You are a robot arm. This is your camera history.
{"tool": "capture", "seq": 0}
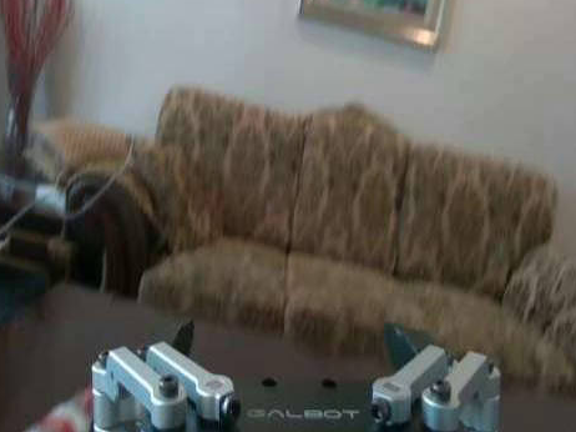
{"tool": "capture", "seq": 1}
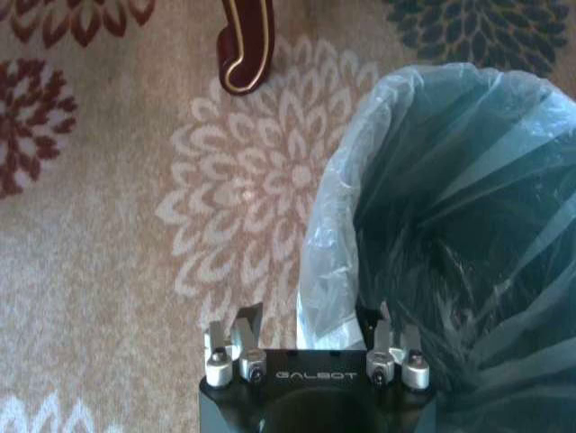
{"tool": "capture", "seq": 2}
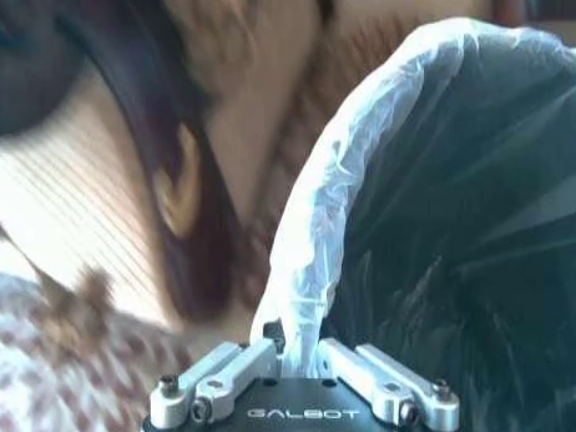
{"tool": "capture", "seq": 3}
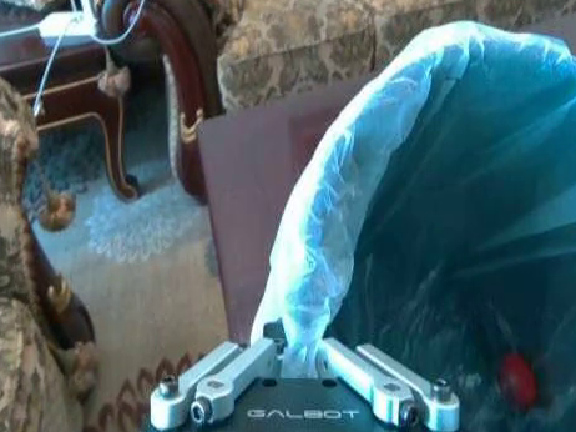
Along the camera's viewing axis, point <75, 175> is 1.58 meters out.
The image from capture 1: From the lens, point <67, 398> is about 0.44 meters away.
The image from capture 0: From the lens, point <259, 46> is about 2.21 meters away.
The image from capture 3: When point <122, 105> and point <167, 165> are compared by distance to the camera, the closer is point <122, 105>.
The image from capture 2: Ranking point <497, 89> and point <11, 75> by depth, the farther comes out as point <11, 75>.
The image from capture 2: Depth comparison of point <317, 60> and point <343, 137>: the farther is point <317, 60>.
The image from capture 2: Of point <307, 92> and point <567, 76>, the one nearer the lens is point <567, 76>.
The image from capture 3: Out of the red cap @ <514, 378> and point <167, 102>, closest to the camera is the red cap @ <514, 378>.
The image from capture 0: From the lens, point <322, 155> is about 2.01 meters away.
